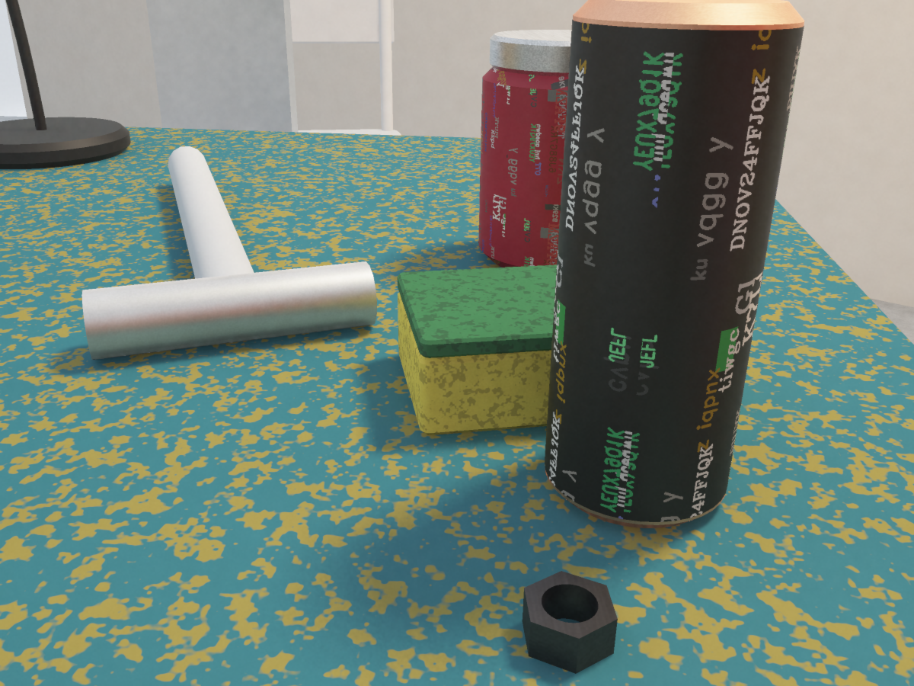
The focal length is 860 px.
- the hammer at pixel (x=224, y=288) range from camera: 13.1 inches
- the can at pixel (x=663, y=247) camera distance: 7.8 inches
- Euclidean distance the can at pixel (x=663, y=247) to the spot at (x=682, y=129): 1.1 inches
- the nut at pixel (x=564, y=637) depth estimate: 7.2 inches
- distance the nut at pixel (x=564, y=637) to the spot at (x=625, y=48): 5.0 inches
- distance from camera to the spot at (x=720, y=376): 8.5 inches
